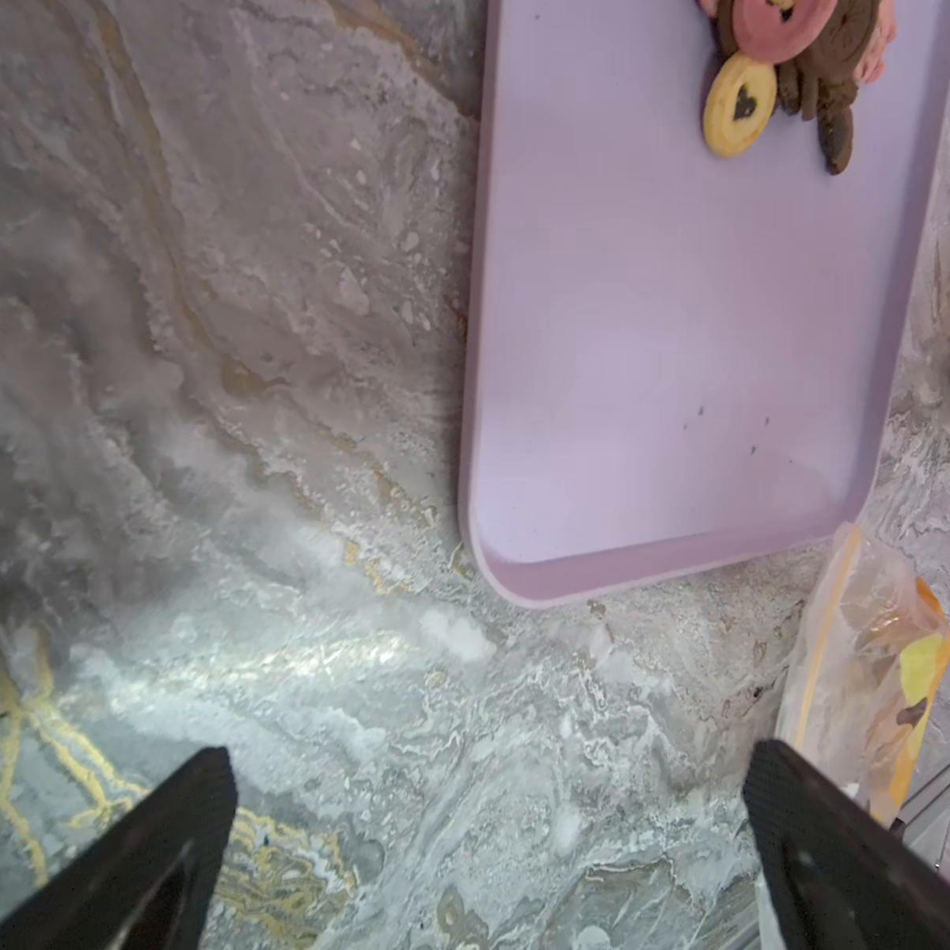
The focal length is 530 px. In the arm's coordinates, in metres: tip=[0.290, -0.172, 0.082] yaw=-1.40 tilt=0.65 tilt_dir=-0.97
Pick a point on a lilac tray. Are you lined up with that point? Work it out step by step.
Lilac tray: pixel (692, 288)
Spot straight below the gripper: (353, 612)
Gap right in the image ≈ 0.136 m
Gap up in the image ≈ 0.088 m
Image right, in the arm's axes = (cos(yaw), sin(yaw)) = (cos(-1.40), sin(-1.40)) = (0.170, -0.985)
Image up, in the arm's axes = (-sin(yaw), cos(yaw)) = (0.985, 0.170)
Move = gap right × image right + gap up × image up = 0.136 × (0.170, -0.985) + 0.088 × (0.985, 0.170) = (0.110, -0.119) m
Target = tip + move = (0.290, -0.172) + (0.110, -0.119) = (0.400, -0.291) m
Distance to move = √(0.110² + (-0.119)²) = 0.162 m
Lined up (within 0.02 m)? 0.162 ≥ 0.02, so no
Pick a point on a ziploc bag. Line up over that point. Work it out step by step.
Ziploc bag: pixel (872, 655)
Spot straight below the gripper: (353, 612)
Gap right in the image ≈ 0.235 m
Gap up in the image ≈ -0.069 m
Image right, in the arm's axes = (cos(yaw), sin(yaw)) = (cos(-1.40), sin(-1.40)) = (0.170, -0.985)
Image up, in the arm's axes = (-sin(yaw), cos(yaw)) = (0.985, 0.170)
Move = gap right × image right + gap up × image up = 0.235 × (0.170, -0.985) + (-0.069) × (0.985, 0.170) = (-0.028, -0.243) m
Target = tip + move = (0.290, -0.172) + (-0.028, -0.243) = (0.262, -0.415) m
Distance to move = √((-0.028)² + (-0.243)²) = 0.245 m
Lined up already (within 0.02 m)? 0.245 ≥ 0.02, so no
